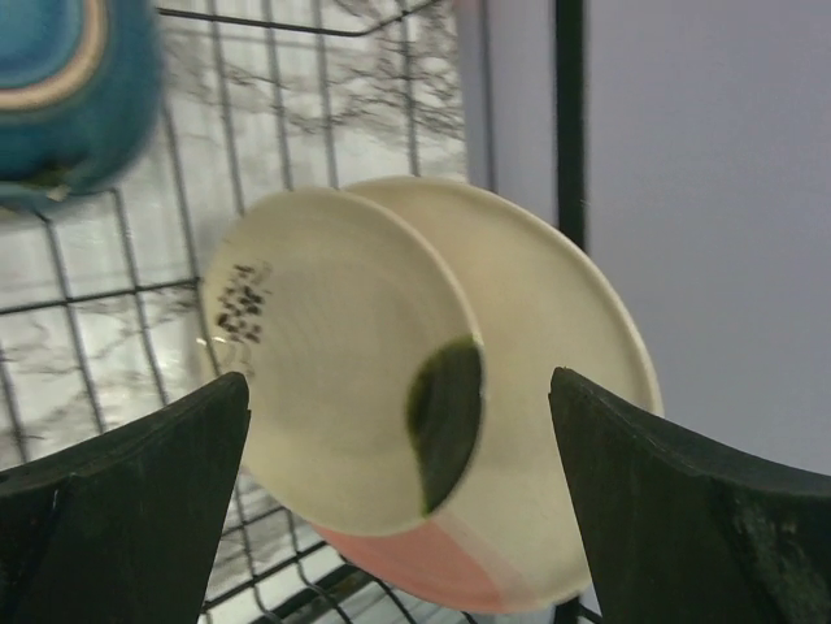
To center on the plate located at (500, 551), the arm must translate right.
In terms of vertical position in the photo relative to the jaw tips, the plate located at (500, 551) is further down.
